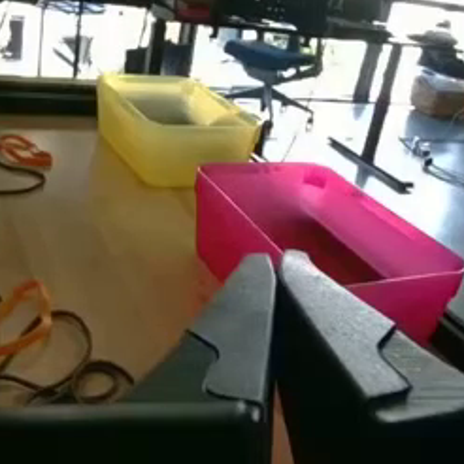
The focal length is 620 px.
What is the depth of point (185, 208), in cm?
56.1
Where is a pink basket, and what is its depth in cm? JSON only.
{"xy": [274, 208], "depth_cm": 52.7}
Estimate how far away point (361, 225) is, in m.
0.49
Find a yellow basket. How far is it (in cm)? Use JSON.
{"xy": [165, 132], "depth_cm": 56.6}
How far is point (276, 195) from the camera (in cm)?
52.3
